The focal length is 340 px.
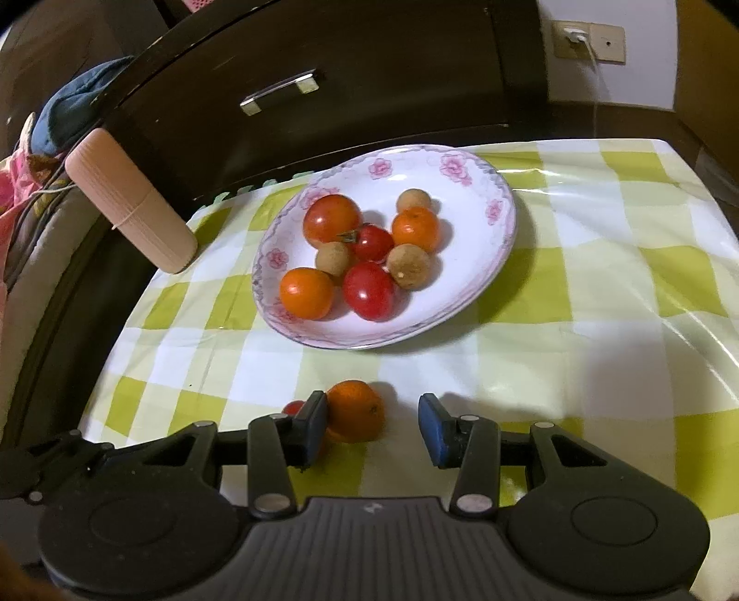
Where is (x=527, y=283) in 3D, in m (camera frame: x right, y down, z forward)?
(0.095, -0.024, 0.194)

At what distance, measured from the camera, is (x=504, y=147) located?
0.835 feet

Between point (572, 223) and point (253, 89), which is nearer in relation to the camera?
point (572, 223)

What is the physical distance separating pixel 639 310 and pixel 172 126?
20.46 inches

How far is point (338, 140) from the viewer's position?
0.361 m

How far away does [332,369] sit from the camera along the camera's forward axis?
0.700 feet

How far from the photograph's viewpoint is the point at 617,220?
0.183 metres

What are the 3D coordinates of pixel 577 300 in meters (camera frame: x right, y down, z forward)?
(0.119, -0.013, 0.175)

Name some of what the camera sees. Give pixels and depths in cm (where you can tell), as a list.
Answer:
- red cherry tomato (293, 408)
- pink ribbed cylinder (134, 208): 27.1 cm
- white floral plate (467, 231): 21.9 cm
- metal drawer handle (306, 83): 28.3 cm

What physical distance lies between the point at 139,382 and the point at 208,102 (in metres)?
0.323

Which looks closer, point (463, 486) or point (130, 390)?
point (463, 486)

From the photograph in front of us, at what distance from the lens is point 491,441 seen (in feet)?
0.271

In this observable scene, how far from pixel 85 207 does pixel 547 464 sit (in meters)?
0.541

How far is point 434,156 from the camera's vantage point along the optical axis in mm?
244

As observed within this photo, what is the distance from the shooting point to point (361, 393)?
148mm

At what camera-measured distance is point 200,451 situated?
0.237ft

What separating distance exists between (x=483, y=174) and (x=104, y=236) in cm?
48.9

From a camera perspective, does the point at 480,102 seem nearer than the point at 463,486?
No
